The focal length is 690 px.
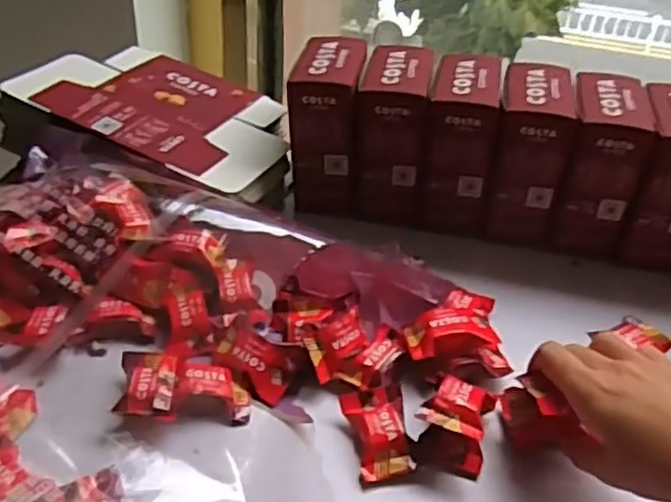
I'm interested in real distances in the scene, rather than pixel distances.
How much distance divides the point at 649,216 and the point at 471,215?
13.6 cm

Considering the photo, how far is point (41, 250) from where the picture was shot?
474mm

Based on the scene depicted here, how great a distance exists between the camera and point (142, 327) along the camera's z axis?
1.546 ft

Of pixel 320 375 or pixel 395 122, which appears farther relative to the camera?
pixel 395 122

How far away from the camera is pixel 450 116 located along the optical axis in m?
0.517

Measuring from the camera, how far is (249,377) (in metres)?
0.437

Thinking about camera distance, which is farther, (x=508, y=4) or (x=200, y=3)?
(x=508, y=4)

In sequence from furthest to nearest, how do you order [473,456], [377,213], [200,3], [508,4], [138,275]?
[508,4] → [200,3] → [377,213] → [138,275] → [473,456]

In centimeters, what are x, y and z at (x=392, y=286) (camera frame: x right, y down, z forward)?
(4.0, 2.5, 48.6)

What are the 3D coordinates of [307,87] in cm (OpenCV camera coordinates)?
(-2.1, -12.4, 52.3)

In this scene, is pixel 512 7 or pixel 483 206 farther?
pixel 512 7

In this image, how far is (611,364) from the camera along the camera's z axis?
0.376 metres

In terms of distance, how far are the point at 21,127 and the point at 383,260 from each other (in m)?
0.338

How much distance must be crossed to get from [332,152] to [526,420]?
262 millimetres

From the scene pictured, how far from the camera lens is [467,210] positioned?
56.5cm

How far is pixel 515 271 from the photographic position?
565 millimetres

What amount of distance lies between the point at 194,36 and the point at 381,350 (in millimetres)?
960

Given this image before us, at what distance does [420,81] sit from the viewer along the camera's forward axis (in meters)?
0.532

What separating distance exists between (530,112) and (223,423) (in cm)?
30.8

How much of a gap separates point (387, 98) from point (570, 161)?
0.479ft

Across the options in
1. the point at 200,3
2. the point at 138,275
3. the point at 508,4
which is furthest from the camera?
the point at 508,4

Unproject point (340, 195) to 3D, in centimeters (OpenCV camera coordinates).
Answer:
(0.4, -4.8, 58.9)

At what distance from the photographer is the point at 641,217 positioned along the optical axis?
1.759ft
